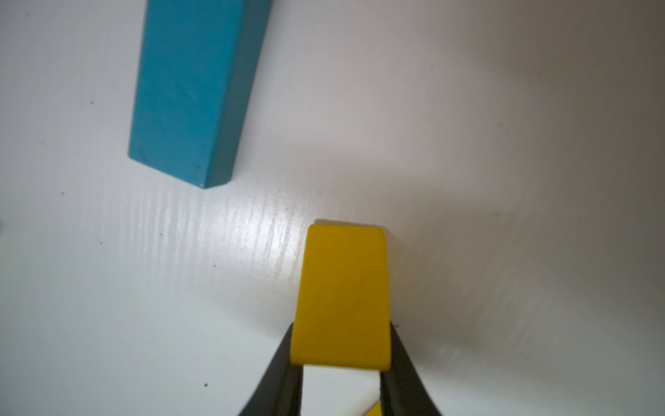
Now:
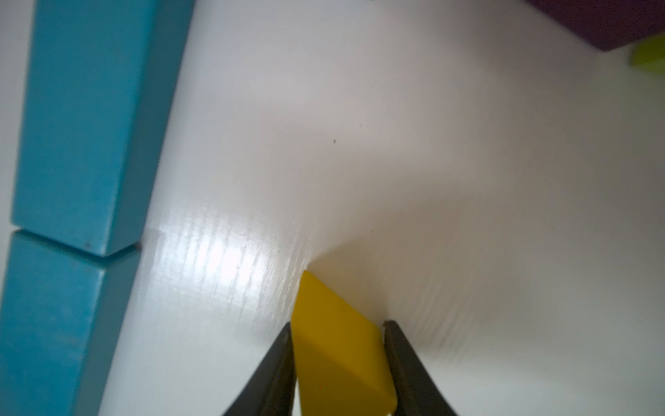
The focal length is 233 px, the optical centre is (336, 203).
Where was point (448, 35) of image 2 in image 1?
out of view
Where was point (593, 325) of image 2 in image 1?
out of view
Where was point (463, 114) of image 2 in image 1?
out of view
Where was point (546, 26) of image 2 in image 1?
out of view
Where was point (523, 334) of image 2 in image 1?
out of view
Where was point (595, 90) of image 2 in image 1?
out of view
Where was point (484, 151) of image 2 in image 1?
out of view
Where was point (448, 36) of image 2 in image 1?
out of view
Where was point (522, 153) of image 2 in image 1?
out of view
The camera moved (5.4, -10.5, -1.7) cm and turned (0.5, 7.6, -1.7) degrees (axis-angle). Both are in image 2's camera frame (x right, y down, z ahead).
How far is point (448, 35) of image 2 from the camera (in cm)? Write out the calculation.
Match in image 1: out of view, so can't triangulate
Estimated depth ≈ 8.0 cm
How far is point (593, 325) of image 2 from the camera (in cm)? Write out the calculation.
Match in image 1: out of view, so can't triangulate
Estimated depth ≈ 10.7 cm
